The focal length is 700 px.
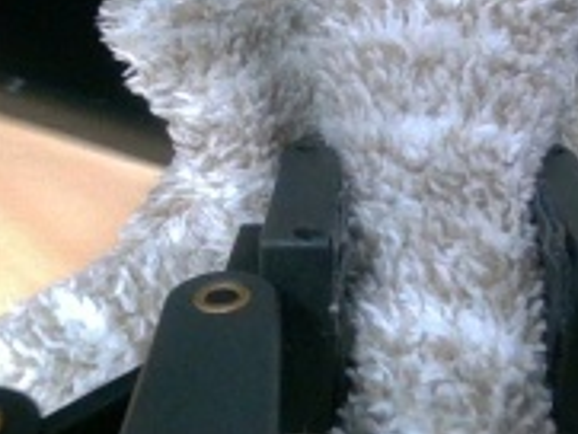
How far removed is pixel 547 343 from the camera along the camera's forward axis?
0.083 m

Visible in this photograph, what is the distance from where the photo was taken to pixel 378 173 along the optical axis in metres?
0.091

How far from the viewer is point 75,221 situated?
0.128m

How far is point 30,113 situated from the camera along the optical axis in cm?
13.9

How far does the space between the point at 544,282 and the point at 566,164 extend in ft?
0.059

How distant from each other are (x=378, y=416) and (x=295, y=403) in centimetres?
1.0

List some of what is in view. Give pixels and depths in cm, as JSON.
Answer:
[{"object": "fluffy beige cloth", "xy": [445, 97], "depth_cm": 9.2}]

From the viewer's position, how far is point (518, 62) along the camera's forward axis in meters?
0.092

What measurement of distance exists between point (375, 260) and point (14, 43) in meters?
0.096

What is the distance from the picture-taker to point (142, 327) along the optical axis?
9.7 centimetres

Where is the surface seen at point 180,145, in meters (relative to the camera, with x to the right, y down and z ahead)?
(-0.016, -0.011, 0.107)

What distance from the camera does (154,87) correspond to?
0.103 meters

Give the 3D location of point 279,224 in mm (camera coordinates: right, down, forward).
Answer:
(-1, 1, 80)

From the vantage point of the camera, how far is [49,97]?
0.139 m

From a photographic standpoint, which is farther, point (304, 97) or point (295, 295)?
point (304, 97)

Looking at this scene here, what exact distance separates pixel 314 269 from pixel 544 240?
0.030m

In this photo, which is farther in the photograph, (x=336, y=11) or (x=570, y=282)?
(x=336, y=11)

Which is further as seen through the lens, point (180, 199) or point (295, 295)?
point (180, 199)
